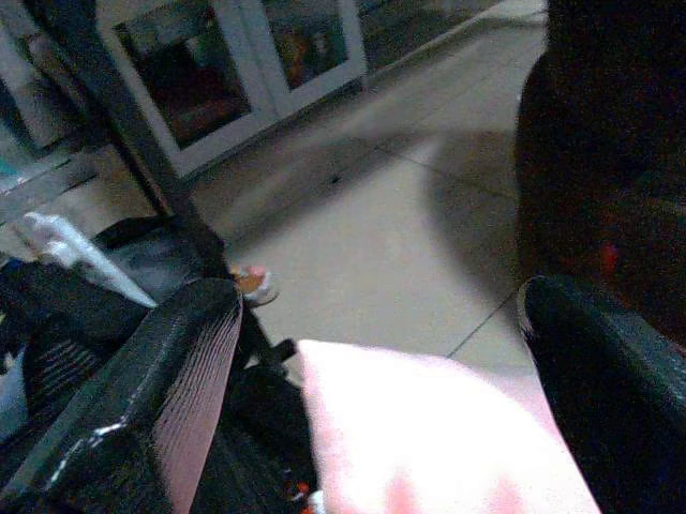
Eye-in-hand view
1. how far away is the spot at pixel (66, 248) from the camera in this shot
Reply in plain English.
22.9 in or so.
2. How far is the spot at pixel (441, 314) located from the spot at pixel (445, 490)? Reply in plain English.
It's about 16.5 in.
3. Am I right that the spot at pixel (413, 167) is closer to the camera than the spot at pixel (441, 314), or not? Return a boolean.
False
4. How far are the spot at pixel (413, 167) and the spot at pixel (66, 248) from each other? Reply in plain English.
Looks like 29.5 in.
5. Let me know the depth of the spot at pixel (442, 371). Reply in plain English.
It's roughly 18.3 in from the lens.
